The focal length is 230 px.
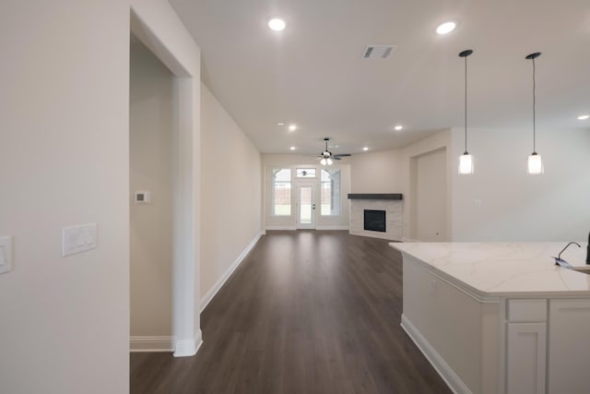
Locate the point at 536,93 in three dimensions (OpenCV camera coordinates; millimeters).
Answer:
(3490, -1489, 3383)

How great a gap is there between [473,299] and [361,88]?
2698 mm

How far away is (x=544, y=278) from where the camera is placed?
5.06ft

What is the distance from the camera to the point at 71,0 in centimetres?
95

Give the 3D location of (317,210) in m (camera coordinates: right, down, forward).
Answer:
(0.86, 0.52, 8.89)

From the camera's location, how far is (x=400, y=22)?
1943mm

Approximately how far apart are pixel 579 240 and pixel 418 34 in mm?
6619

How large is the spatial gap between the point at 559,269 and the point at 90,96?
3.06 m

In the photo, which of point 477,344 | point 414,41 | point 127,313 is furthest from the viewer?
point 414,41

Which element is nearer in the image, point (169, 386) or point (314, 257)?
point (169, 386)

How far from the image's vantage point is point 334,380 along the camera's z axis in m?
1.83

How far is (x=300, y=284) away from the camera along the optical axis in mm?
3711

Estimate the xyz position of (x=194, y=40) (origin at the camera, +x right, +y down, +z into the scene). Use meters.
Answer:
(-0.92, -1.45, 2.17)

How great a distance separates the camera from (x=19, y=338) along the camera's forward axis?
2.53 ft

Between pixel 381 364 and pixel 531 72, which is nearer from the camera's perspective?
pixel 381 364

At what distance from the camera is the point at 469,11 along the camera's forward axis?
5.98 ft

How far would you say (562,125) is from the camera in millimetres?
4945

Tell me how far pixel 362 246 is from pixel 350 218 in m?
2.10

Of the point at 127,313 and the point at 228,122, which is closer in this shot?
the point at 127,313

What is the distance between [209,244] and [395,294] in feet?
8.83

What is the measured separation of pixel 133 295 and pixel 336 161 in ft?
24.5

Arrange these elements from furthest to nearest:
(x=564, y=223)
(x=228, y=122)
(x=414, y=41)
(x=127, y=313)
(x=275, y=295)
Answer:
(x=564, y=223) → (x=228, y=122) → (x=275, y=295) → (x=414, y=41) → (x=127, y=313)

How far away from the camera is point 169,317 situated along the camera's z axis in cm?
220
